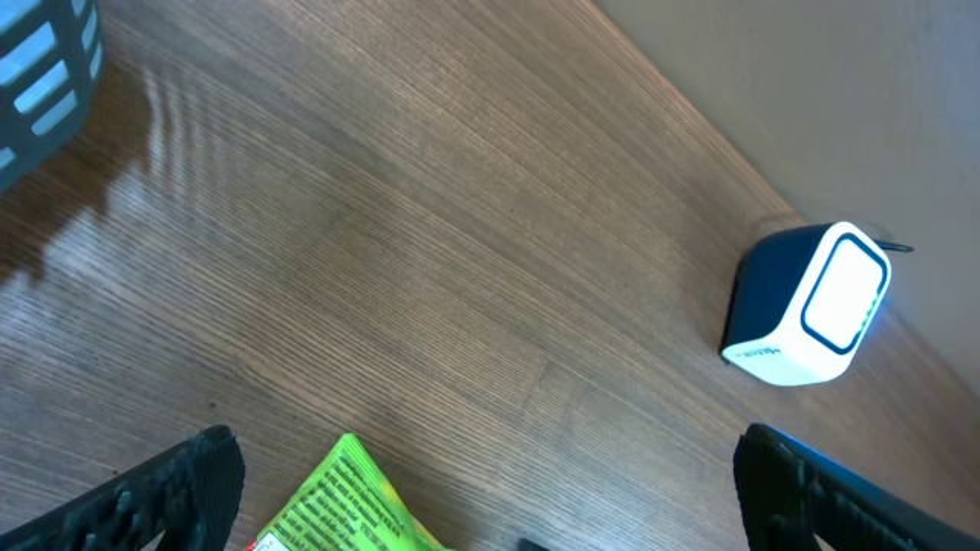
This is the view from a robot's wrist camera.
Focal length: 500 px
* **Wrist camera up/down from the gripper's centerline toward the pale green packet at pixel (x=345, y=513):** down
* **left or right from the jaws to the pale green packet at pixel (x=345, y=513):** left
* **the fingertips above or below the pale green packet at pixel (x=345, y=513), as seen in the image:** above
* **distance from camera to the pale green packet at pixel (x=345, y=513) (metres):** 0.23
